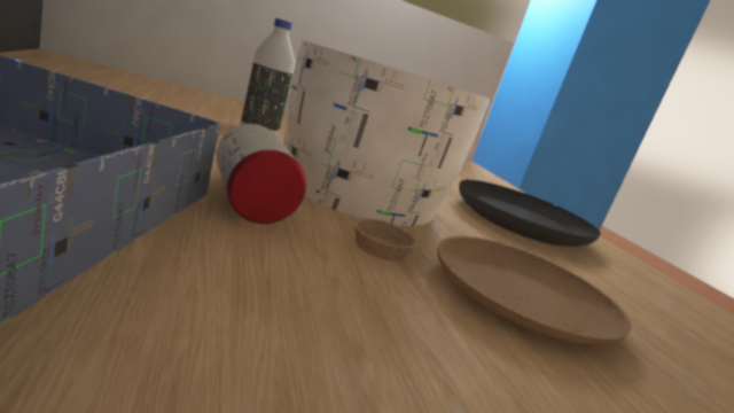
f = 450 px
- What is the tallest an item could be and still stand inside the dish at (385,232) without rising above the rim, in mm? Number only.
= 15
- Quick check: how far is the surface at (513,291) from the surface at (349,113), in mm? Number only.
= 253
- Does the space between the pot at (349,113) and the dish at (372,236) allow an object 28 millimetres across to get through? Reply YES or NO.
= YES
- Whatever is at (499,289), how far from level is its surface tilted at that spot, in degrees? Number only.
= 0
